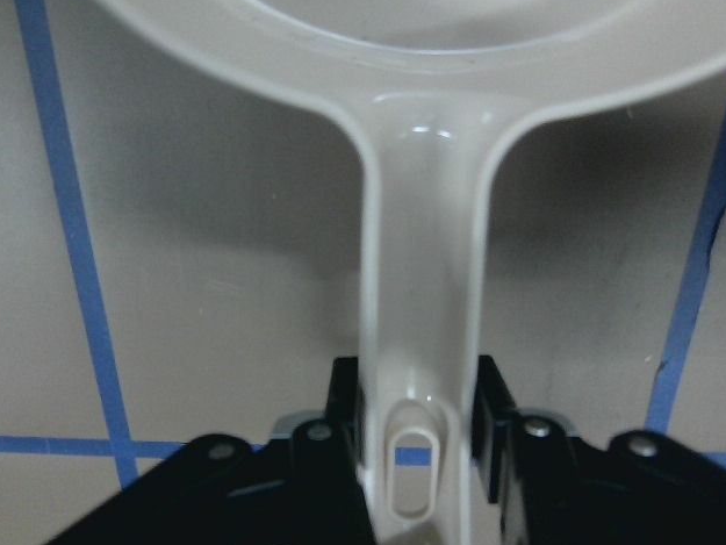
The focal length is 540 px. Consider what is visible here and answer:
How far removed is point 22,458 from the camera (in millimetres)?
246

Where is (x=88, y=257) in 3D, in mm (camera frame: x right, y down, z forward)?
(-108, -6, 213)

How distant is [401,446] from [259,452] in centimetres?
13.5

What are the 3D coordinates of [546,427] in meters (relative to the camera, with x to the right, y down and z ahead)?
(0.037, 0.031, 0.107)

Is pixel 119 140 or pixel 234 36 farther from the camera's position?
pixel 119 140

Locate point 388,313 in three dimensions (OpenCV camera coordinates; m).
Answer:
(0.008, 0.012, 0.159)

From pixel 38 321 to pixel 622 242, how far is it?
0.235 m

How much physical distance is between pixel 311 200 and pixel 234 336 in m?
0.066

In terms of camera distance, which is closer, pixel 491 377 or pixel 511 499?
pixel 511 499

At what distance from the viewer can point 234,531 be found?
9.2 centimetres

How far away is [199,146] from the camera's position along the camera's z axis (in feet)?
0.649

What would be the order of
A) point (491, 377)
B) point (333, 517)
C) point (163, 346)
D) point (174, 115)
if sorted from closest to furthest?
1. point (333, 517)
2. point (491, 377)
3. point (174, 115)
4. point (163, 346)

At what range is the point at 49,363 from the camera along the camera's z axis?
0.228 m

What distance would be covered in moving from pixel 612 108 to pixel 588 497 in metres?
0.145

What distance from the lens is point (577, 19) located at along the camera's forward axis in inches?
6.57

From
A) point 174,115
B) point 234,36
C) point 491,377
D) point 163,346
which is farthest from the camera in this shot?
point 163,346

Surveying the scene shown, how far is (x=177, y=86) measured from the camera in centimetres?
19.1

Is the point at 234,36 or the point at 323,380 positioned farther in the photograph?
the point at 323,380

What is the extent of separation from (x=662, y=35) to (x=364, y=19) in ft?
0.292

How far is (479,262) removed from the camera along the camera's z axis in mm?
157

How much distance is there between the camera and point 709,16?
14.6 centimetres

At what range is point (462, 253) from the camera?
159 mm

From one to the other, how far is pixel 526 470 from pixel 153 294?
168 mm
